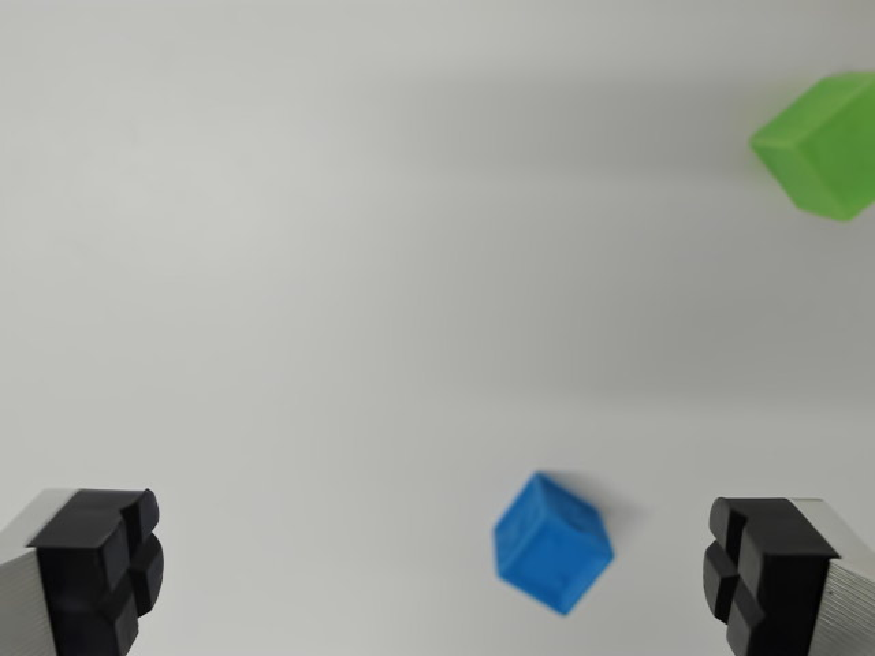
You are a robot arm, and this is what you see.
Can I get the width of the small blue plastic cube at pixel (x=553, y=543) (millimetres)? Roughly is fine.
74
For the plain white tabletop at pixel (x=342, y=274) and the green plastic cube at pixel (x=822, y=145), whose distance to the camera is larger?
plain white tabletop
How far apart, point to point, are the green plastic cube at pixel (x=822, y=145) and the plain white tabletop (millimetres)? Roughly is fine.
276
